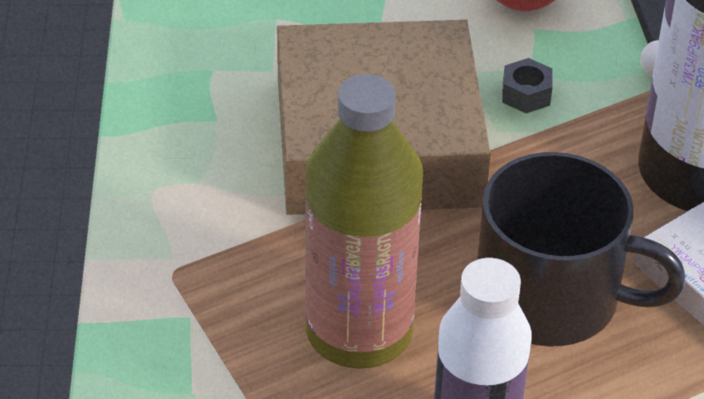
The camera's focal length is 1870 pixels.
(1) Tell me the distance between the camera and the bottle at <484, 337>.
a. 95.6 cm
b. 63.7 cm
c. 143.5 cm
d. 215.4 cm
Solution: a.
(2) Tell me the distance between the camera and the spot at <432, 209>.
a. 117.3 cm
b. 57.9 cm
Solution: a.
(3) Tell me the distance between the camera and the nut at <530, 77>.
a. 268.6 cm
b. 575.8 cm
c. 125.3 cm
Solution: c.
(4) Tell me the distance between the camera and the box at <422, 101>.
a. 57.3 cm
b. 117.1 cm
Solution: b.
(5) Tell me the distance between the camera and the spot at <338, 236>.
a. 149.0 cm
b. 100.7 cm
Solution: b.
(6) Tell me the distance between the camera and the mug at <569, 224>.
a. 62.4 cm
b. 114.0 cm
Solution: b.
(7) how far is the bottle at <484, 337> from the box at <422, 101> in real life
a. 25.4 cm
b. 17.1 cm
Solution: a.
